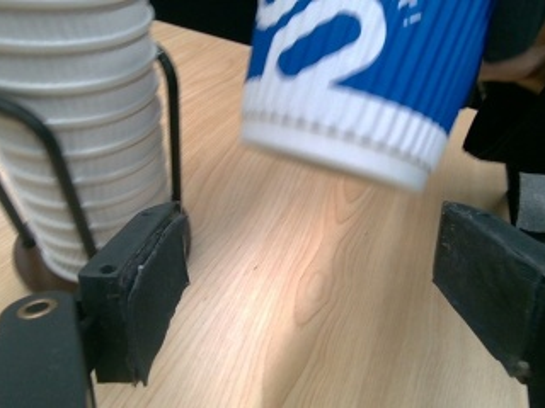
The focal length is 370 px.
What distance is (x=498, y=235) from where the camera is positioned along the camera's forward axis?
7.7cm

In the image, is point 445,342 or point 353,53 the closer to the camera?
point 353,53

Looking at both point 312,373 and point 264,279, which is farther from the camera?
point 264,279

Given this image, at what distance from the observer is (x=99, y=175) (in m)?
0.166

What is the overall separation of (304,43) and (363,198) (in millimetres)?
250

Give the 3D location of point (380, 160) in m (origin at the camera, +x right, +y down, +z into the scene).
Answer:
(0.026, -0.010, 0.088)

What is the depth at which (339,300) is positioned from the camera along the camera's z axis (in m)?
0.239

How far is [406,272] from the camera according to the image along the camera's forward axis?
0.262m

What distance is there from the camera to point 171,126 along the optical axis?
20.1 cm

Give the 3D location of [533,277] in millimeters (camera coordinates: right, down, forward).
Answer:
(47, 13, 66)

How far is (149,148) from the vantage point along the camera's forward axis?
0.183 m

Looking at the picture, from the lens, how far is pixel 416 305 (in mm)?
242

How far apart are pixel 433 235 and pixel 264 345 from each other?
6.57 inches

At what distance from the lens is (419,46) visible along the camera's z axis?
0.079 metres

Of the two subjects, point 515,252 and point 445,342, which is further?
point 445,342

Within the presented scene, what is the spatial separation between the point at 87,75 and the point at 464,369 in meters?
0.243

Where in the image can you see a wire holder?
[55, 153]
